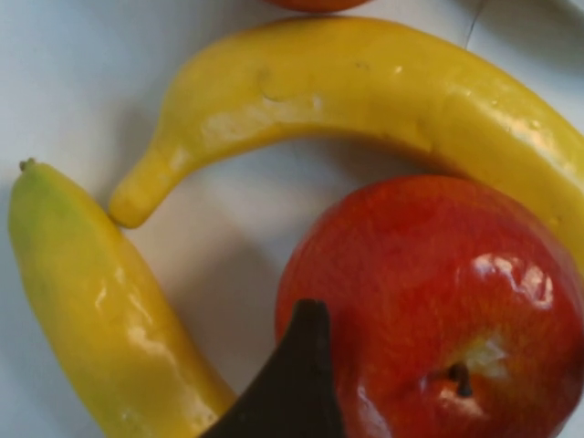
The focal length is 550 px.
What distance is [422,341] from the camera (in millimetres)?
109

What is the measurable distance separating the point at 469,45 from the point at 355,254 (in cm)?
10.0

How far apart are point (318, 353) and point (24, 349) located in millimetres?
145

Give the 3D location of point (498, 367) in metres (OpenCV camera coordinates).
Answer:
(0.043, 0.029, 0.114)

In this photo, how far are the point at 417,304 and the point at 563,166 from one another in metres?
0.077

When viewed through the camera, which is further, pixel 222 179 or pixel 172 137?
pixel 222 179

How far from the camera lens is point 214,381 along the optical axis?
17.3 cm

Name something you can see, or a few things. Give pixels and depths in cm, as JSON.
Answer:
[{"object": "banana", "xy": [365, 91], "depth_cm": 15.4}]

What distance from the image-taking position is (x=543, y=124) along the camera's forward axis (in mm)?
157

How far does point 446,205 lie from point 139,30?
119 millimetres

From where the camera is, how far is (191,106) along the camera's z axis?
160 mm

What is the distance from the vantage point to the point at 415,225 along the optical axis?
117 mm

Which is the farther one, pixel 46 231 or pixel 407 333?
pixel 46 231

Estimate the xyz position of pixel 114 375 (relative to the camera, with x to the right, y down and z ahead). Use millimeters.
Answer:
(-49, 42, 157)

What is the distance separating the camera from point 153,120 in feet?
0.605

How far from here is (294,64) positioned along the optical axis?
6.05 inches

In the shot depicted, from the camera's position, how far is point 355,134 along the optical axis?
0.161 m

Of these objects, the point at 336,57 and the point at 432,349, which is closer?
the point at 432,349
